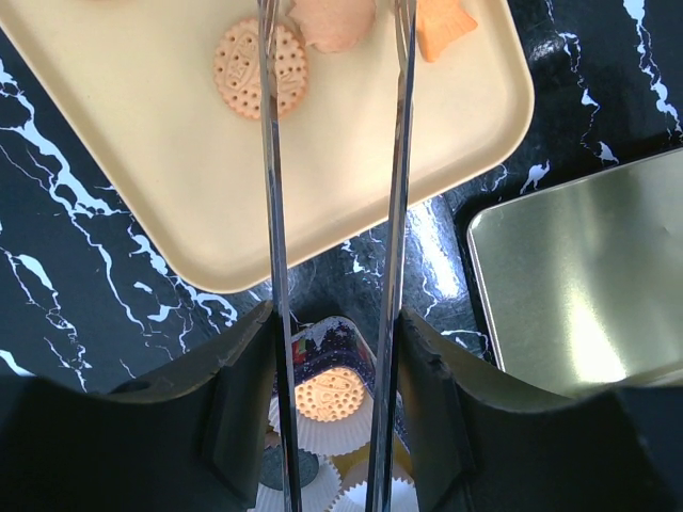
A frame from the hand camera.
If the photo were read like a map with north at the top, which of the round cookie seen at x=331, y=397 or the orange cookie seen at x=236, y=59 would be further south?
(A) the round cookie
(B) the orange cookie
(A) the round cookie
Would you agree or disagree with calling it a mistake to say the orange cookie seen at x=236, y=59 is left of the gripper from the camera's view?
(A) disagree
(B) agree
(A) disagree
